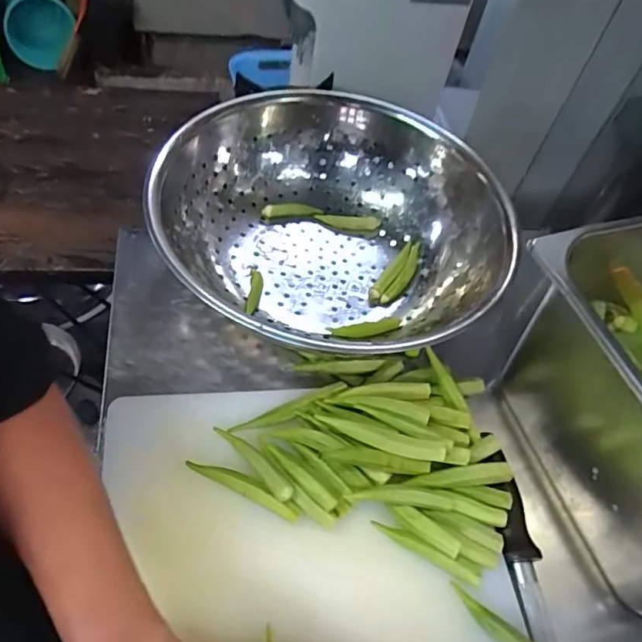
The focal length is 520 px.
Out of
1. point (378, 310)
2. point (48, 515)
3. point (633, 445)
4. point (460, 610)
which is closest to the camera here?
point (48, 515)

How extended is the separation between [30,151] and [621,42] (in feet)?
3.029

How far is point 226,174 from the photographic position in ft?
2.165

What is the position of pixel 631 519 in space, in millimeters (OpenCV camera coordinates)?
(265, 171, 453)

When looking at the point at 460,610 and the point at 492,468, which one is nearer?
the point at 460,610

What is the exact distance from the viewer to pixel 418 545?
441 mm

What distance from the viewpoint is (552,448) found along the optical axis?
1.781ft

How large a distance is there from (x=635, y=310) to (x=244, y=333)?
399 millimetres

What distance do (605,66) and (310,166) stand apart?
469mm

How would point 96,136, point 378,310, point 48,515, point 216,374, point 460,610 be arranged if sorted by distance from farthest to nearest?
point 96,136 → point 378,310 → point 216,374 → point 460,610 → point 48,515

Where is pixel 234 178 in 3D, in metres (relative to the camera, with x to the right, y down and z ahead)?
(-0.109, -0.179, 0.666)

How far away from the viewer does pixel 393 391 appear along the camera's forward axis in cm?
50.6

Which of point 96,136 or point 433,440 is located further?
point 96,136

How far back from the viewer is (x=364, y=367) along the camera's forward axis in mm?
558

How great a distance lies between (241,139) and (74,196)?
356 millimetres

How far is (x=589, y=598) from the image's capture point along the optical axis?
0.503 m

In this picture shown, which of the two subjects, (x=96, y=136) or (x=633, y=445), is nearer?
(x=633, y=445)

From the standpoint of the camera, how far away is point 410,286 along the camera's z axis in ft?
2.134

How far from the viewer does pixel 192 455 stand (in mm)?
468

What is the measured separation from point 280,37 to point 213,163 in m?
1.877

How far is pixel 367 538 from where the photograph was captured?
44.0 cm

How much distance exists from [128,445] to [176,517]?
80mm

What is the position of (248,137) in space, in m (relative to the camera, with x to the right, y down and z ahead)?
(-0.093, -0.232, 0.677)
